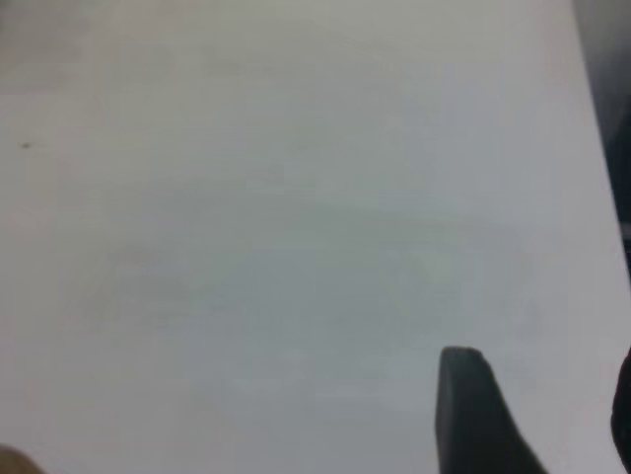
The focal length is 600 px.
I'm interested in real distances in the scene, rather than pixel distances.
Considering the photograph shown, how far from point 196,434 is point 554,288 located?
0.299 metres

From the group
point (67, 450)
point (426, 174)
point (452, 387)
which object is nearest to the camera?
point (452, 387)

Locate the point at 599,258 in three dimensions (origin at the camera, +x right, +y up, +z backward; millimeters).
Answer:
(241, -13, -503)

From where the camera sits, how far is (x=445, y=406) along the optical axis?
11.5 cm

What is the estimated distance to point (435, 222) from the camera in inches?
20.23

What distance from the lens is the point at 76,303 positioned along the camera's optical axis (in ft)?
1.505

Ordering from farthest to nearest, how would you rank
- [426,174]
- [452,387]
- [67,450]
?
1. [426,174]
2. [67,450]
3. [452,387]

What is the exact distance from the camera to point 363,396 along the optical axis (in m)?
0.432

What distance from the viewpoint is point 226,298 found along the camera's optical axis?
1.530 ft

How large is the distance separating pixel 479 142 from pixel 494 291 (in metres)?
0.156

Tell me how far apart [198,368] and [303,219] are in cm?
15.2

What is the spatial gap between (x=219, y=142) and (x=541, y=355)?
0.326m

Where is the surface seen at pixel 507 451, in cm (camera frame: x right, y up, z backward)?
(2.8, -3.0, -8.7)

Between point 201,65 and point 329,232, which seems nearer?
point 329,232

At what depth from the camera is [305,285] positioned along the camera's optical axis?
47.6 cm

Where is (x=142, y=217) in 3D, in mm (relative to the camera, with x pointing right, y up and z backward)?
(-140, 20, -502)

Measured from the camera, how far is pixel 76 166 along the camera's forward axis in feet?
1.728

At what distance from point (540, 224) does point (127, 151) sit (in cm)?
36.7

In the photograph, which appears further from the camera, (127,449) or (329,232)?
(329,232)

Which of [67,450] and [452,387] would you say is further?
[67,450]

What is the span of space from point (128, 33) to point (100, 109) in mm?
104

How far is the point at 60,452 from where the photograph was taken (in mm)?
402

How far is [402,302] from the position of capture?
0.472 metres
